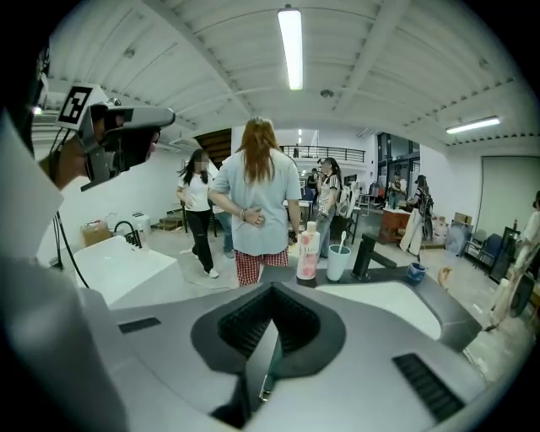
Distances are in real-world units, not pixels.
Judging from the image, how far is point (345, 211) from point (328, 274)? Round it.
roughly 1.5m

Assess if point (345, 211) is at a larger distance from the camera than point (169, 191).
no

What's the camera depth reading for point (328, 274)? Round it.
roughly 0.4m

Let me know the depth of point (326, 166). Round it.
roughly 1.6m

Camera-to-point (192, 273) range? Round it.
roughly 1.5m

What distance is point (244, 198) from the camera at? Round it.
roughly 0.7m

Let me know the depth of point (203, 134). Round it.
roughly 3.1m

